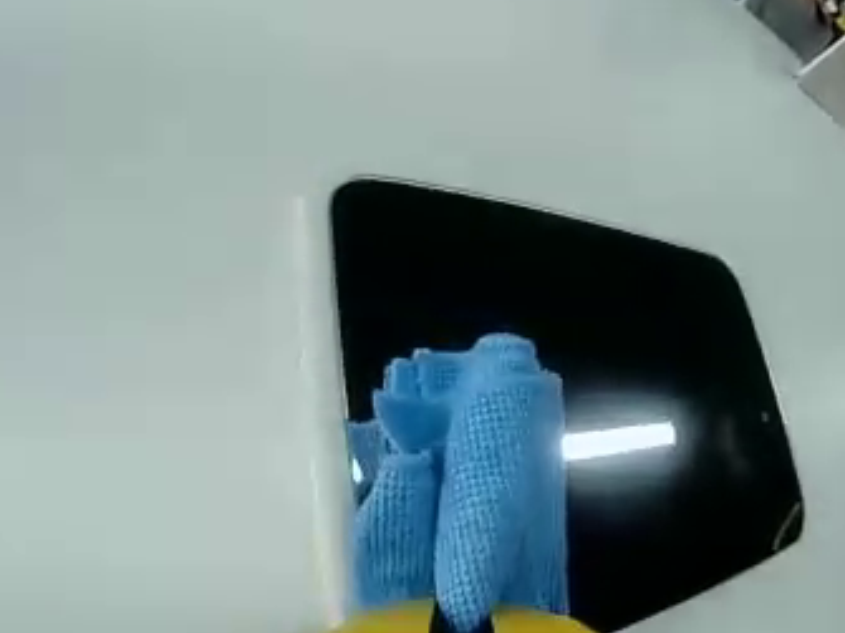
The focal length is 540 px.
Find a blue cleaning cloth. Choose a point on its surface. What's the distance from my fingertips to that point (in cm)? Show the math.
Where the fingertips would meet: at (439, 597), depth ≈ 12.4 cm
Blue cleaning cloth: at (460, 447), depth ≈ 12.9 cm
Forward = object depth - fingertip depth = 12.9 - 12.4 = 0.5 cm
Right of the fingertips ≈ 0.5 cm
Down from the fingertips ≈ -3.7 cm
Total distance = √(forward² + right² + down²) = √(0.5² + 0.5² + (-3.7)²) = 3.8 cm
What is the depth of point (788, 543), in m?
0.224
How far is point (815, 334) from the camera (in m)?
0.329
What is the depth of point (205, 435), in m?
0.125
